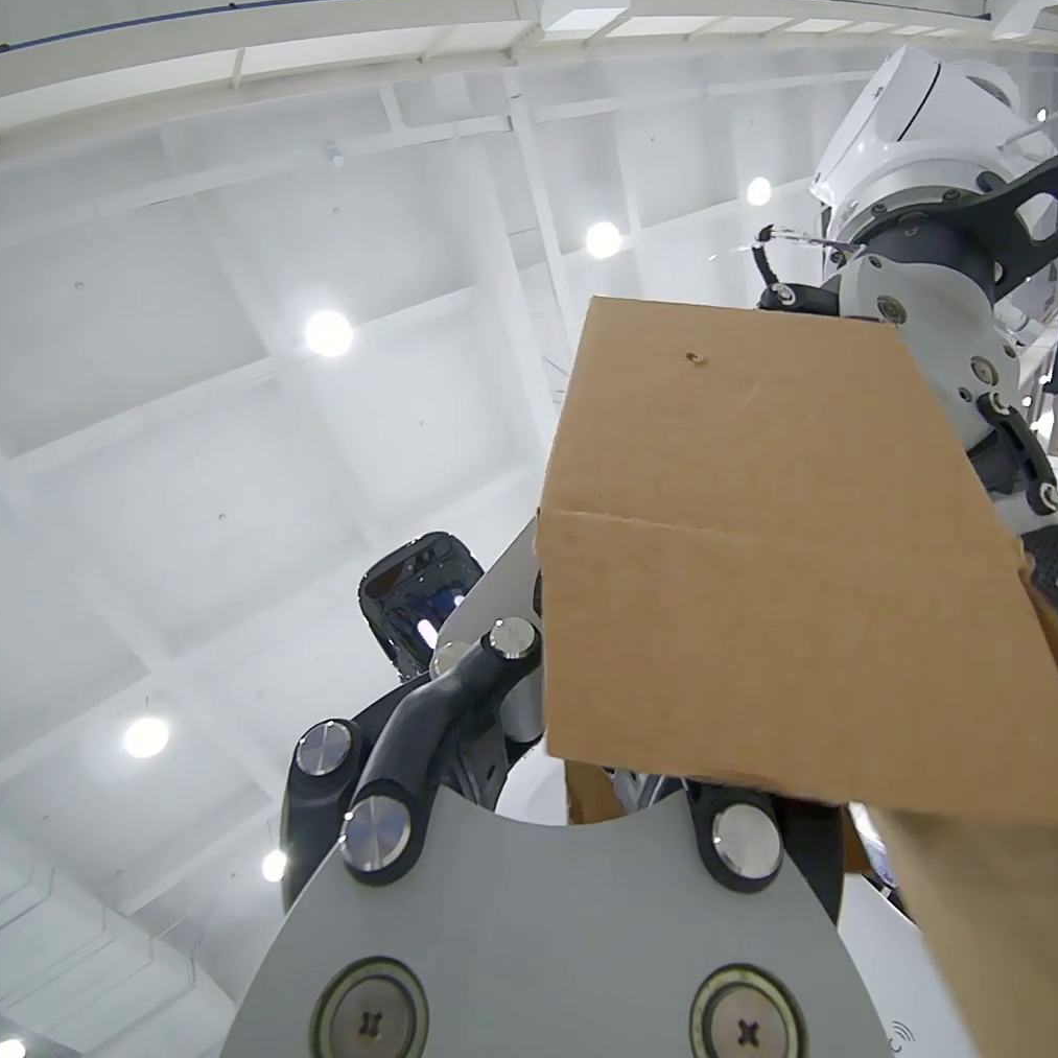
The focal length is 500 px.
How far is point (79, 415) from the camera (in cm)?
316.8
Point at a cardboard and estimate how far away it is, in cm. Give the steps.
Location: (784, 592)
Opposite edges: (538, 533), (1020, 579)
Apparent size = √((1020 − 538)² + (579 − 533)²) = 484 px
Physical size ≈ 7.3 cm
Depth = focal length × physical size ÷ apparent size = 500 × 7.3 ÷ 484 = 7.5 cm
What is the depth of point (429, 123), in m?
3.36
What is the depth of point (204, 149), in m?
2.92
